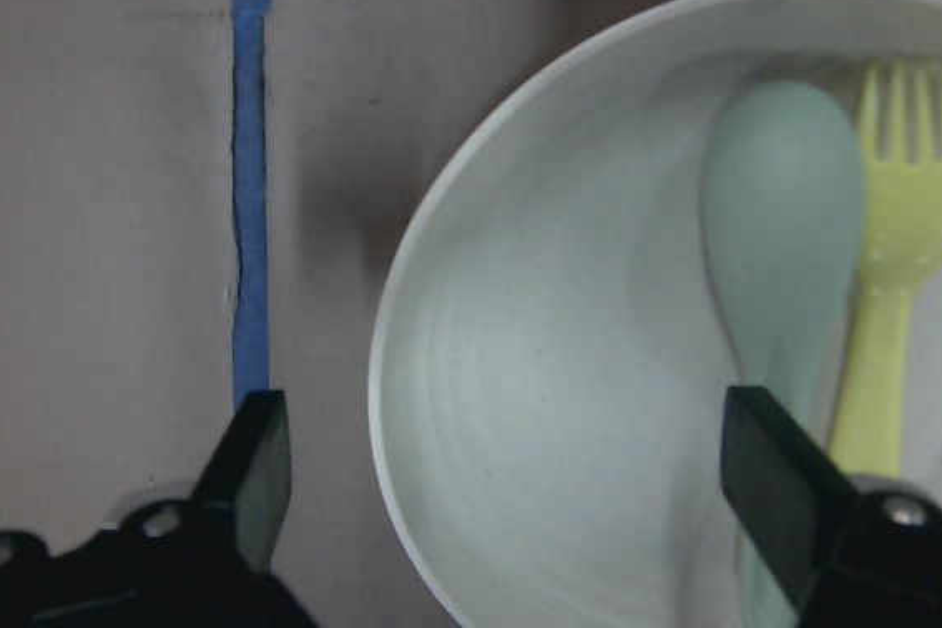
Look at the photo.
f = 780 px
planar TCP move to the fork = 3.8 inches right, 2.1 inches up
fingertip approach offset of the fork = 1.5 inches
